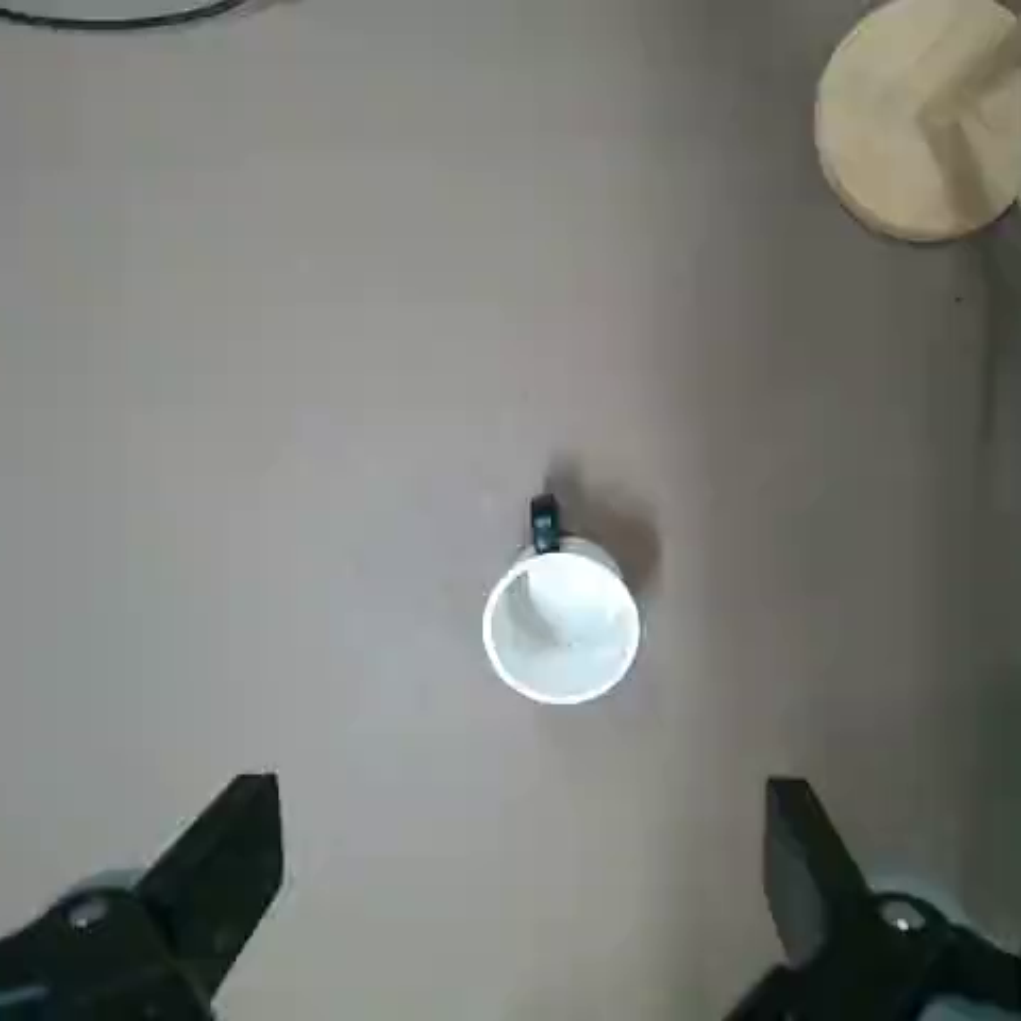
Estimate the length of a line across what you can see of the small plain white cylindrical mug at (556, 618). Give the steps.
Real span ≈ 10.2 cm
Edges: (525, 552), (594, 698)
Span in pixels = sqrt((594 - 525)^2 + (698 - 552)^2) = 161 px
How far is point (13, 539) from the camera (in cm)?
58.5
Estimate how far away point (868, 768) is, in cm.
61.1
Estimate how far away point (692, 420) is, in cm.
57.0
